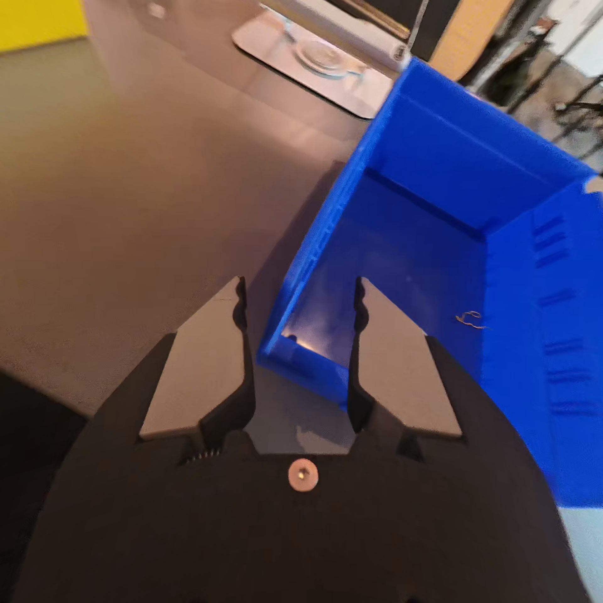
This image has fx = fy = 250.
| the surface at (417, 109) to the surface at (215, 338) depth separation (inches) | 6.2 |
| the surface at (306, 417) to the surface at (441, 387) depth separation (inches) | 4.2 |
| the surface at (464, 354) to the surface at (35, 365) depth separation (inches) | 3.6 |
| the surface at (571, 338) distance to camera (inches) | 7.2 |
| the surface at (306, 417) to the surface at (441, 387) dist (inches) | 5.0 |
